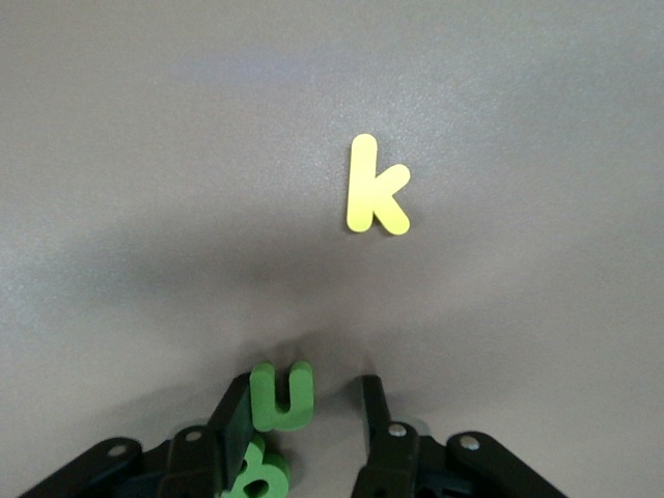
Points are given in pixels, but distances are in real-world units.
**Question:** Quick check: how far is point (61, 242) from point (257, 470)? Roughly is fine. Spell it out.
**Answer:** eleven centimetres

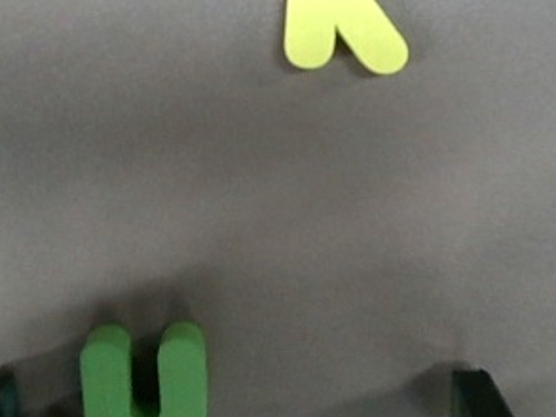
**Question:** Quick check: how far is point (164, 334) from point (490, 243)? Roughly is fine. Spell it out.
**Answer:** seven centimetres

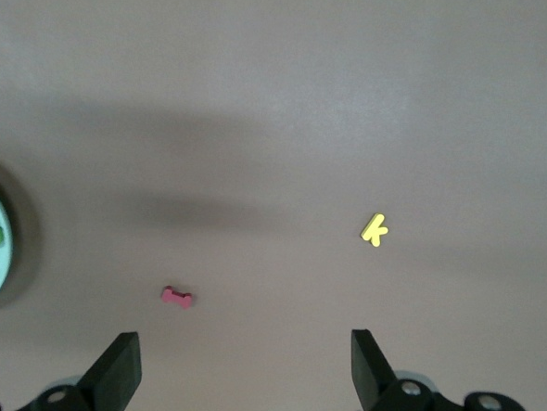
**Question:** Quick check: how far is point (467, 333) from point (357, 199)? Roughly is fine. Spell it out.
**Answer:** twenty-two centimetres

